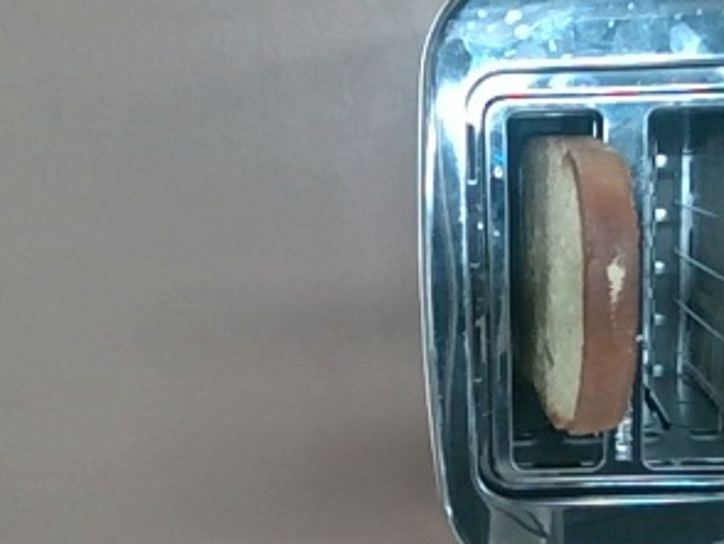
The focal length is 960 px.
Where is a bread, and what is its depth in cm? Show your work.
Pixel: (579, 210)
Opposite edges: (574, 432), (582, 139)
Size in pixels = sqrt((582 - 574)^2 + (432 - 139)^2) = 293 px
Actual size ≈ 10.1 cm
Distance = focal length * actual size / size in pixels = 960 * 10.1 / 293 = 33.1 cm
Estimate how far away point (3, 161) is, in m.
0.548
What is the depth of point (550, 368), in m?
0.361
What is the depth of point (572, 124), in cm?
35.9
